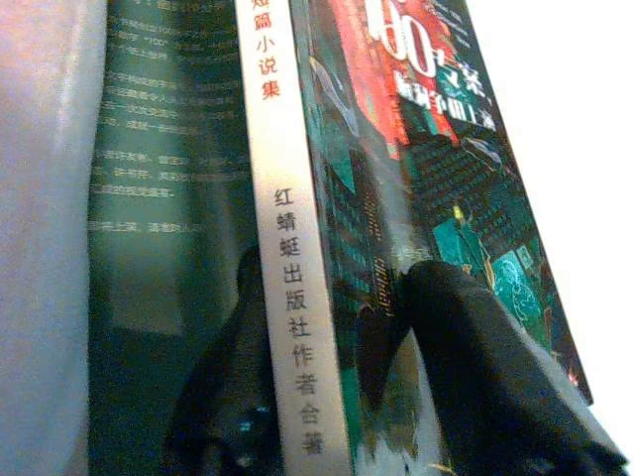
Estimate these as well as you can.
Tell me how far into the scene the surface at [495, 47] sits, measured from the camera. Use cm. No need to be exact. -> Maybe 19 centimeters.
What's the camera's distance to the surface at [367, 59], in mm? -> Roughly 123 millimeters.
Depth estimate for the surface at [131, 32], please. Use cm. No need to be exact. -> It's roughly 12 centimeters from the lens.
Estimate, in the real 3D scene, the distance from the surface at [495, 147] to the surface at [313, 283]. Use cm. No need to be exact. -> Just about 14 centimeters.
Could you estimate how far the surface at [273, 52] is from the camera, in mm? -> Depth: 68 millimeters.
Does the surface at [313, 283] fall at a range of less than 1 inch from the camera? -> No
